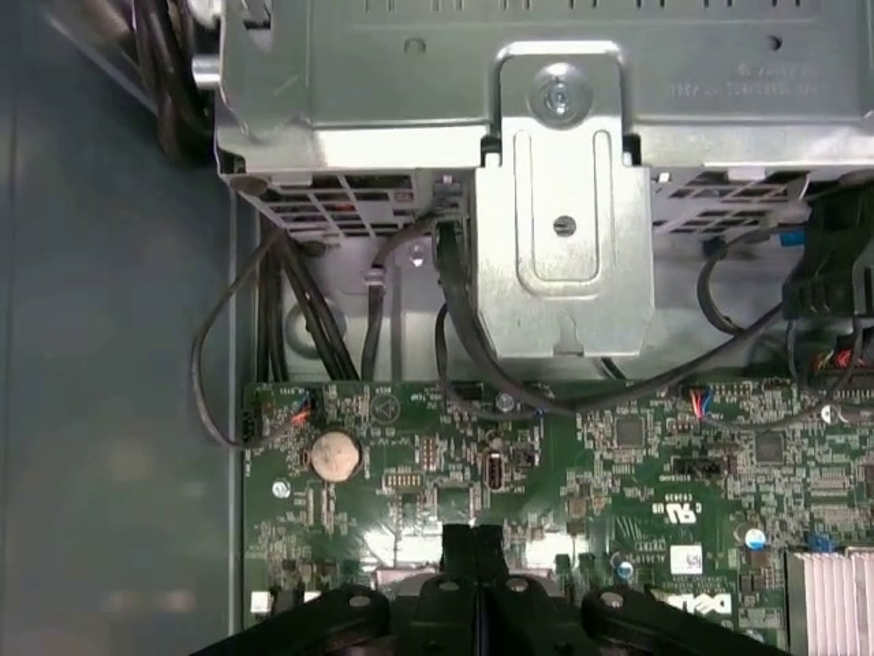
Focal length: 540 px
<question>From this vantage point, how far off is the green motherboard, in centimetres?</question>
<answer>22.5 cm.</answer>
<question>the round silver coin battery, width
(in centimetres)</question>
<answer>2.1 cm.</answer>
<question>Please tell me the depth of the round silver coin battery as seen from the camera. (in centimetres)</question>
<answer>22.1 cm.</answer>
